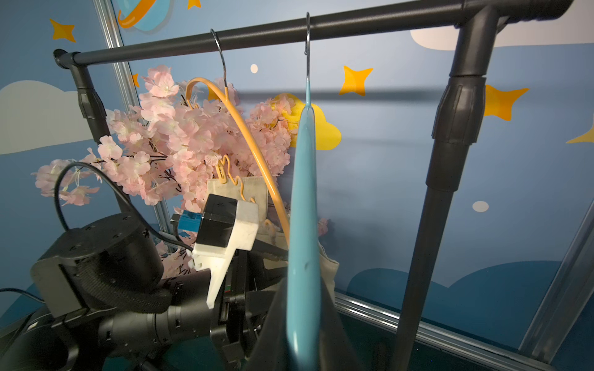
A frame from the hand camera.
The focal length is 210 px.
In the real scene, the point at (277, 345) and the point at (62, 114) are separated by 933 millimetres, point to point.
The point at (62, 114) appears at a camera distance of 632 millimetres.
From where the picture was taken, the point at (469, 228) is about 451 millimetres away.
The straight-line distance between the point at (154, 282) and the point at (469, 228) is 569 millimetres.
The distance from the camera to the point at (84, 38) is 644 millimetres.
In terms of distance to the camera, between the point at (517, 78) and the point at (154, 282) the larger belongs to the point at (517, 78).
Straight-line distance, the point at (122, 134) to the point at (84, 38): 497 millimetres.
